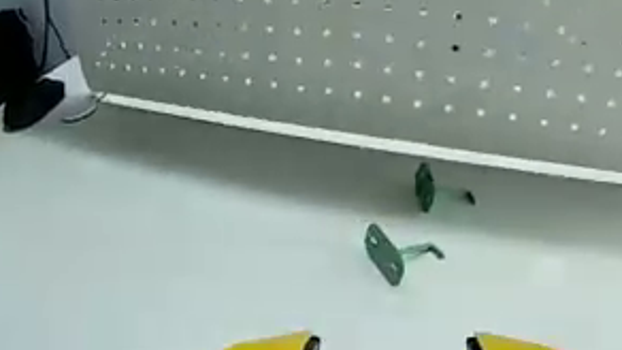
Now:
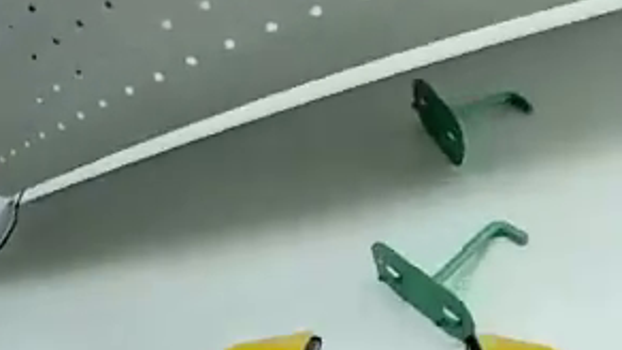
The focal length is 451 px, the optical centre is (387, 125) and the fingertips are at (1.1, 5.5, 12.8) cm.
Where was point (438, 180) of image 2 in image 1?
[406, 214]
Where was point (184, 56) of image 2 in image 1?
[271, 80]
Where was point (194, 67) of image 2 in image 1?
[274, 89]
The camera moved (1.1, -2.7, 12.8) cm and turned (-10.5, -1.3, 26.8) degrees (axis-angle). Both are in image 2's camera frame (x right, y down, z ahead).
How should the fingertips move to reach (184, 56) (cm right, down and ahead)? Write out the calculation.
In image 1: (271, 80)
Lens distortion: too large to triangulate
Depth ≈ 22.5 cm
Right of the camera ≈ -11.0 cm
Down from the camera ≈ -3.8 cm
Offset = (right, down, depth) - fingertips = (-11.0, -3.8, 22.5) - (1.1, 5.5, 12.8) = (-12.1, -9.3, 9.7) cm
Would closing now pinch that exact spot? no
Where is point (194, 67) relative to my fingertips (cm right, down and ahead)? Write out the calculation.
In image 1: (274, 89)
Lens distortion: too large to triangulate
Depth ≈ 23.1 cm
Right of the camera ≈ -10.6 cm
Down from the camera ≈ -3.2 cm
Offset = (right, down, depth) - fingertips = (-10.6, -3.2, 23.1) - (1.1, 5.5, 12.8) = (-11.7, -8.7, 10.3) cm
Would closing now pinch that exact spot? no
